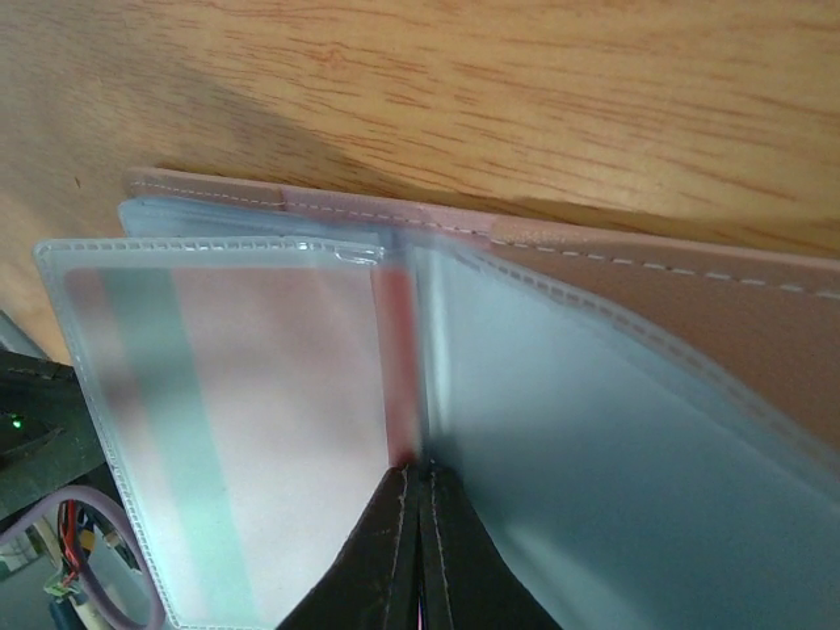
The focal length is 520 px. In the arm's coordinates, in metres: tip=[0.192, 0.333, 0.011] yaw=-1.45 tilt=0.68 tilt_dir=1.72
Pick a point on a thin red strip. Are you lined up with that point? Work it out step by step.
Thin red strip: pixel (402, 353)
Spot straight below the gripper: (420, 493)
Gap right in the picture ≈ -0.006 m
Gap up in the picture ≈ 0.027 m
Picture right, in the arm's axes = (cos(yaw), sin(yaw)) = (cos(-1.45), sin(-1.45)) = (0.121, -0.993)
Picture up, in the arm's axes = (-sin(yaw), cos(yaw)) = (0.993, 0.121)
Move = gap right · picture right + gap up · picture up = -0.006 · (0.121, -0.993) + 0.027 · (0.993, 0.121) = (0.026, 0.009) m
Goal = tip + move = (0.192, 0.333) + (0.026, 0.009) = (0.218, 0.342) m
Distance to move = √(0.026² + 0.009²) = 0.028 m
Lined up (within 0.02 m)? 0.028 ≥ 0.02, so no
